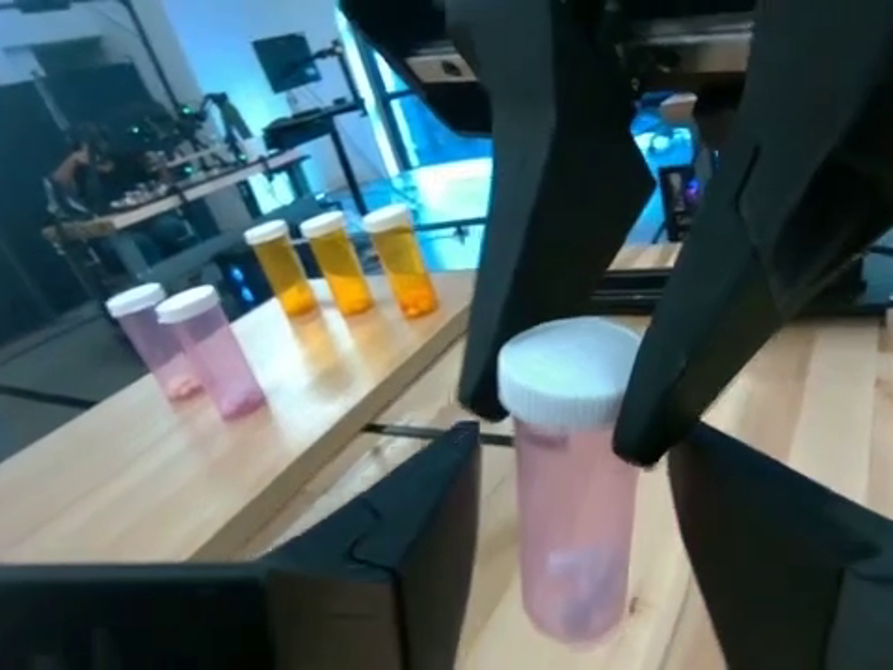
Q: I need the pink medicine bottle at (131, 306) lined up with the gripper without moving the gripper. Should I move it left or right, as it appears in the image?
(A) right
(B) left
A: (A)
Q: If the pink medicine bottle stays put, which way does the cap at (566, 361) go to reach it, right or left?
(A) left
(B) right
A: (A)
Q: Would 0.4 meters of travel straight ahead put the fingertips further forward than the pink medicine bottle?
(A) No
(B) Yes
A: (B)
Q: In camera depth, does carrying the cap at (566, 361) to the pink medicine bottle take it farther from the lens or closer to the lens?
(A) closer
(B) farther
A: (B)
